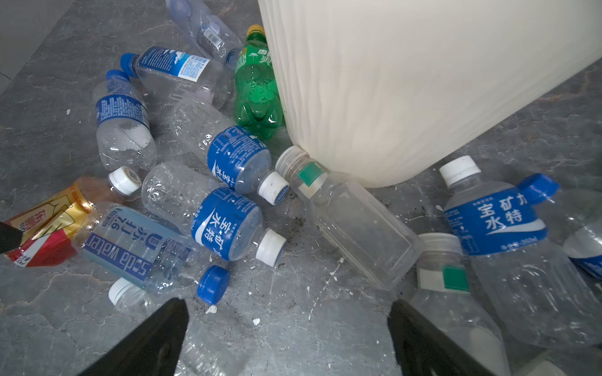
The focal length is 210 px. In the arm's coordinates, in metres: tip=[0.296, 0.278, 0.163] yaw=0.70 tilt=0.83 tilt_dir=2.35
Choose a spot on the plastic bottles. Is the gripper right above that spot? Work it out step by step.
Plastic bottles: at (228, 224)
Going straight down, the gripper lands at: (296, 286)
Gap right in the image: about -0.061 m
Gap up in the image: about 0.054 m
Image right, in the arm's axes = (cos(yaw), sin(yaw)) = (cos(0.70), sin(0.70)) = (0.765, 0.644)
Image up, in the arm's axes = (-sin(yaw), cos(yaw)) = (-0.644, 0.765)
Move = gap right * image right + gap up * image up = -0.061 * (0.765, 0.644) + 0.054 * (-0.644, 0.765) = (-0.081, 0.002) m
New position = tip + move = (0.296, 0.278) + (-0.081, 0.002) = (0.215, 0.280) m
Distance to move = sqrt((-0.081)^2 + 0.002^2) = 0.081 m
Lined up (within 0.02 m)? 0.081 >= 0.02, so no
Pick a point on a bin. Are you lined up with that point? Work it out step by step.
Bin: at (407, 81)
Going straight down, the gripper lands at: (296, 286)
Gap right in the image: about 0.063 m
Gap up in the image: about 0.098 m
Image right, in the arm's axes = (cos(yaw), sin(yaw)) = (cos(0.70), sin(0.70)) = (0.765, 0.644)
Image up, in the arm's axes = (-sin(yaw), cos(yaw)) = (-0.644, 0.765)
Move = gap right * image right + gap up * image up = 0.063 * (0.765, 0.644) + 0.098 * (-0.644, 0.765) = (-0.015, 0.116) m
New position = tip + move = (0.296, 0.278) + (-0.015, 0.116) = (0.281, 0.394) m
Distance to move = sqrt((-0.015)^2 + 0.116^2) = 0.117 m
Lined up (within 0.02 m)? 0.117 >= 0.02, so no
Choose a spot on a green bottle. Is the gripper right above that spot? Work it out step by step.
Green bottle: at (256, 88)
Going straight down, the gripper lands at: (296, 286)
Gap right in the image: about -0.042 m
Gap up in the image: about 0.209 m
Image right, in the arm's axes = (cos(yaw), sin(yaw)) = (cos(0.70), sin(0.70)) = (0.765, 0.644)
Image up, in the arm's axes = (-sin(yaw), cos(yaw)) = (-0.644, 0.765)
Move = gap right * image right + gap up * image up = -0.042 * (0.765, 0.644) + 0.209 * (-0.644, 0.765) = (-0.167, 0.133) m
New position = tip + move = (0.296, 0.278) + (-0.167, 0.133) = (0.129, 0.411) m
Distance to move = sqrt((-0.167)^2 + 0.133^2) = 0.213 m
Lined up (within 0.02 m)? 0.213 >= 0.02, so no
